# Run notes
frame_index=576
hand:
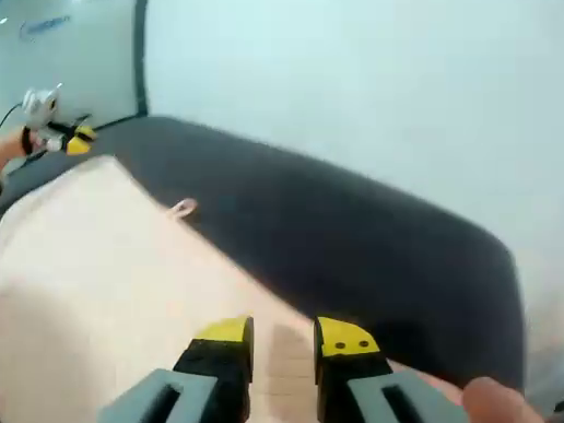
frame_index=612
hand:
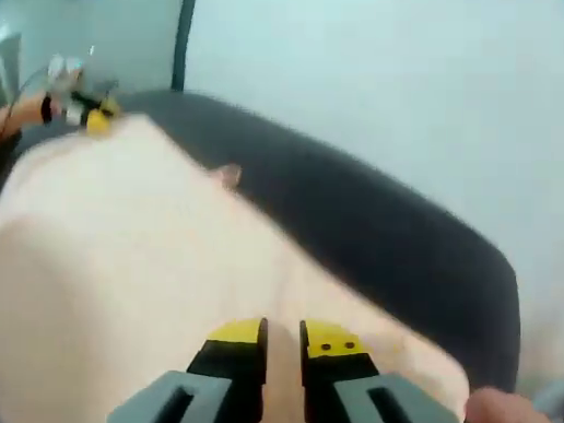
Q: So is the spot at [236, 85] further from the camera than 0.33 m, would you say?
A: Yes.
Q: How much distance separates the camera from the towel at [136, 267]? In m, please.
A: 0.147 m, roughly.
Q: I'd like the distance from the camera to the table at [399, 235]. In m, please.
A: That's 0.249 m.
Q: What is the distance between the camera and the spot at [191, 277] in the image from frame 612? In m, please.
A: 0.153 m or so.
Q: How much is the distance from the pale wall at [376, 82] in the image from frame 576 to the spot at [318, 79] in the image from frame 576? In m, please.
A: It comes to 0.109 m.
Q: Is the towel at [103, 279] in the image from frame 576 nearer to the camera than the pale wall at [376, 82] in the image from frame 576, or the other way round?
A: The towel.
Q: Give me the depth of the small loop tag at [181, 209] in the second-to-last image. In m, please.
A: Maybe 0.268 m.
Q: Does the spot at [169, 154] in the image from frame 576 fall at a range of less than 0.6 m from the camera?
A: Yes.
